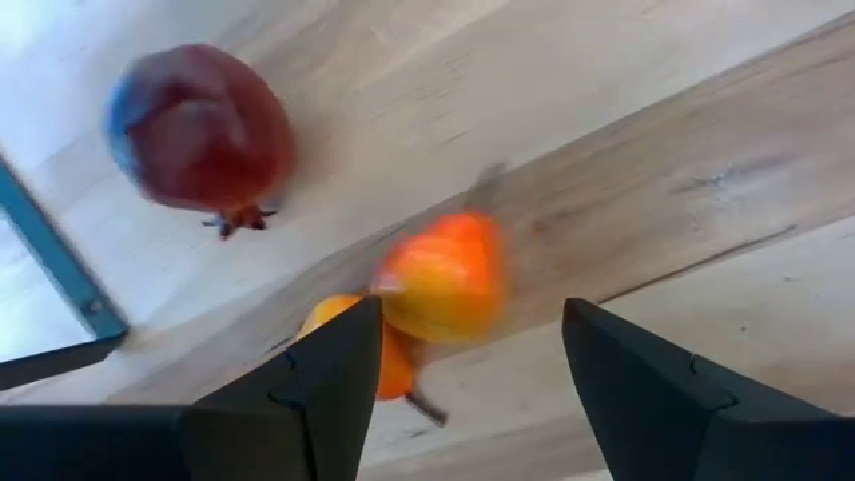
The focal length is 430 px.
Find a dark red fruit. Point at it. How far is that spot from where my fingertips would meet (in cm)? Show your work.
Where the fingertips would meet: at (470, 319), depth: about 11.0 cm
Dark red fruit: at (197, 120), depth: about 11.4 cm
Ahead = object depth - fingertip depth = 11.4 - 11.0 = 0.4 cm
Right of the fingertips: about -7.2 cm
Down from the fingertips: about -5.2 cm
Distance = sqrt(ahead^2 + right^2 + down^2) = sqrt(0.4^2 + (-7.2)^2 + (-5.2)^2) = 8.9 cm
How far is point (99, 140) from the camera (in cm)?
17.2
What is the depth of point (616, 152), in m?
0.115
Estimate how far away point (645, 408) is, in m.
0.069
